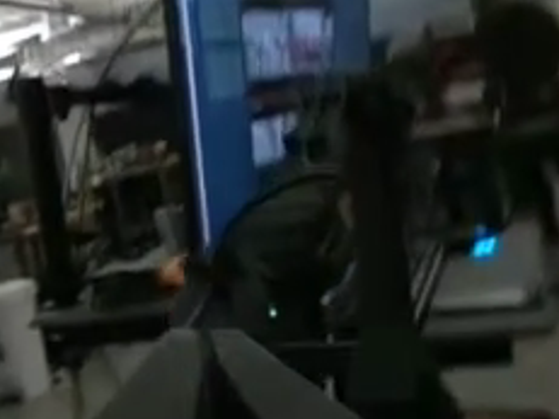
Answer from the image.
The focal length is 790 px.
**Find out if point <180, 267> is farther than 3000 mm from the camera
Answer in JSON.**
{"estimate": false}

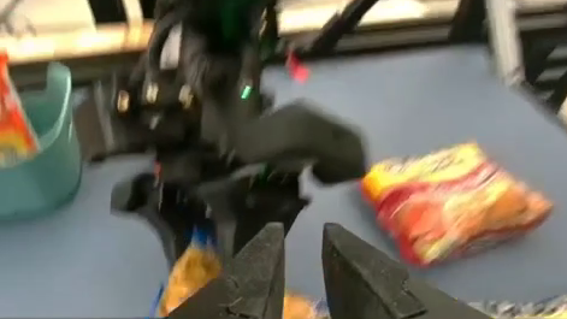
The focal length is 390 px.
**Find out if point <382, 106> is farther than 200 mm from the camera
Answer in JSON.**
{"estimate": true}

